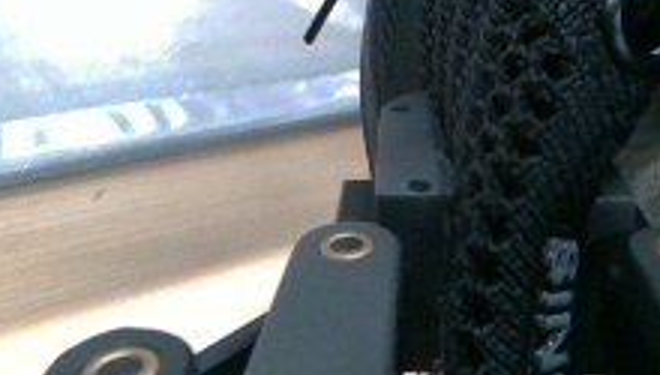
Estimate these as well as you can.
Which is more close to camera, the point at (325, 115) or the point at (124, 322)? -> The point at (124, 322)
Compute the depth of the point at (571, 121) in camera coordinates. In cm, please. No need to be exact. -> 7 centimeters
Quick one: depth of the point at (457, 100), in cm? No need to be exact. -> 9 centimeters
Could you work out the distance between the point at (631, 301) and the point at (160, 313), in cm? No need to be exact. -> 18 centimeters
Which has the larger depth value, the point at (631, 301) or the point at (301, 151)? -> The point at (301, 151)
